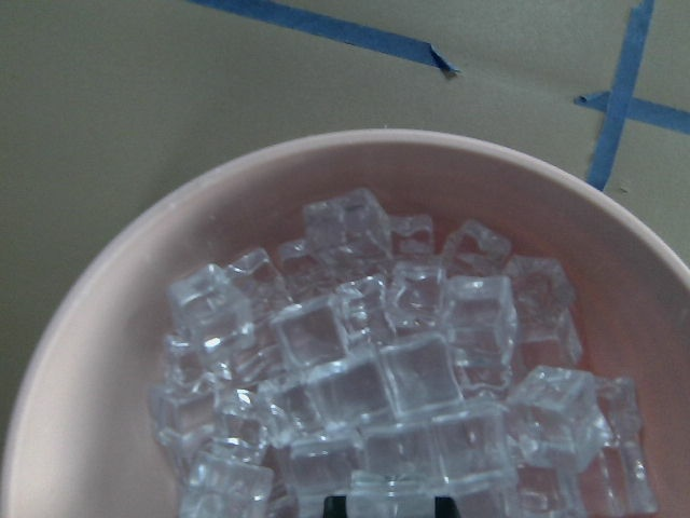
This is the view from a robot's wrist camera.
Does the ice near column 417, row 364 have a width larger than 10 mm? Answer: Yes.
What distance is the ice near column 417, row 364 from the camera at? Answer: 6.3 in.
